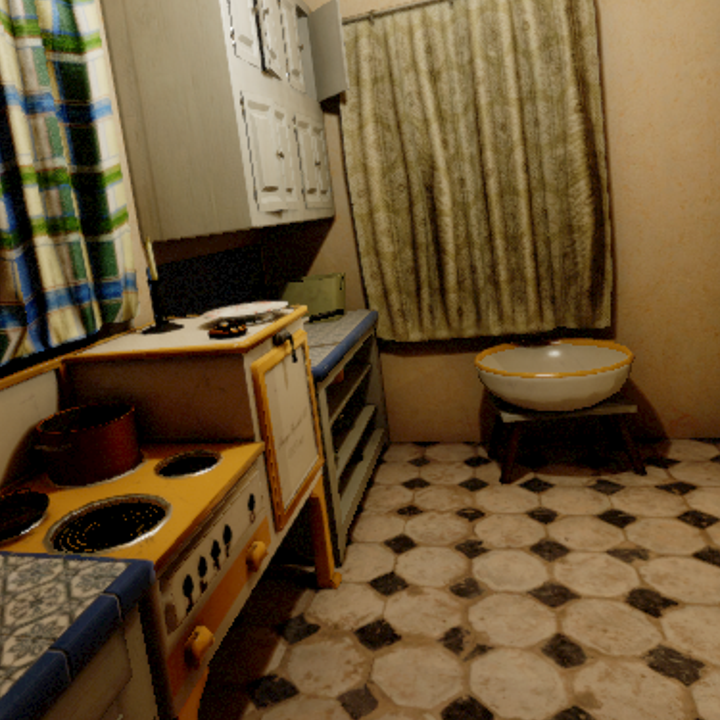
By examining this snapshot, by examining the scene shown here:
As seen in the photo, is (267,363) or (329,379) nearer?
(267,363)

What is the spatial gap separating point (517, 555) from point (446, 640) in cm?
56

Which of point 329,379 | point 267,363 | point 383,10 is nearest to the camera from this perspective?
point 267,363

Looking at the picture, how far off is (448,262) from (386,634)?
6.09ft

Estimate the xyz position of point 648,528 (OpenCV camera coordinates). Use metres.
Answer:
(1.09, 0.64, 2.61)

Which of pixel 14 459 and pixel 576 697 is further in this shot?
pixel 576 697

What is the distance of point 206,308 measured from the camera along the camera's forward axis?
2.80 m

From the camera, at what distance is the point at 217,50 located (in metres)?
2.05

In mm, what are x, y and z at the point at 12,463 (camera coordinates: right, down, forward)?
(-920, 273, 1539)

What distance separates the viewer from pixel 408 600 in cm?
227

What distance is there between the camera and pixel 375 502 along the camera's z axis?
3009 mm

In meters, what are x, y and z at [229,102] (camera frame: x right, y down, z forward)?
(-0.47, -0.92, 2.09)

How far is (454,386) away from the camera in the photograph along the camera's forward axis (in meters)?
3.58

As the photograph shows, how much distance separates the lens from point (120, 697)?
1011mm

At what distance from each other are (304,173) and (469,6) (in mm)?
1170

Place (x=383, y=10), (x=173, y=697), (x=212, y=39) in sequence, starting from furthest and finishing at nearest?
(x=383, y=10)
(x=212, y=39)
(x=173, y=697)

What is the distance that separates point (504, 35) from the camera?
297 centimetres

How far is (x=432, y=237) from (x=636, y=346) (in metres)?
1.17

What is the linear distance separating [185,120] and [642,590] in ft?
7.41

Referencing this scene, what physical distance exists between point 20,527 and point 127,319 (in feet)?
3.15

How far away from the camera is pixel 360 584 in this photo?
2373 millimetres

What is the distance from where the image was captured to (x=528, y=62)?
3.02 metres

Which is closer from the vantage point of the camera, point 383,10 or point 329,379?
point 329,379
